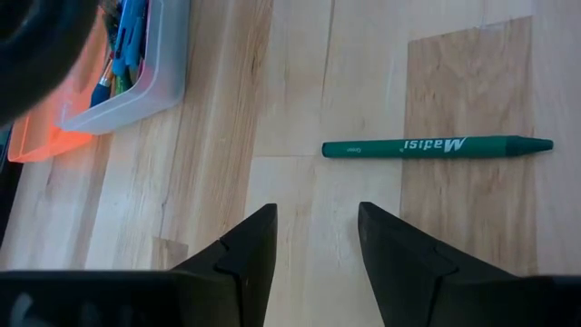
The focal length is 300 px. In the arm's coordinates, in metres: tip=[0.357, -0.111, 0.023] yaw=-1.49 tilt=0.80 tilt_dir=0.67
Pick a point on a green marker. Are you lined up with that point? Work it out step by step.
Green marker: pixel (473, 146)
Going straight down, the gripper lands at: (351, 225)
Offset right in the picture ~ 0.053 m
Offset up in the picture ~ 0.027 m
Picture right, in the arm's axes = (cos(yaw), sin(yaw)) = (cos(-1.49), sin(-1.49)) = (0.081, -0.997)
Picture up, in the arm's axes = (-sin(yaw), cos(yaw)) = (0.997, 0.081)
Move = offset right * picture right + offset up * picture up = 0.053 * (0.081, -0.997) + 0.027 * (0.997, 0.081) = (0.031, -0.051) m
New position = tip + move = (0.357, -0.111) + (0.031, -0.051) = (0.388, -0.162) m
Distance to move = sqrt(0.031**2 + (-0.051)**2) = 0.060 m
Lined up (within 0.02 m)? 0.060 >= 0.02, so no
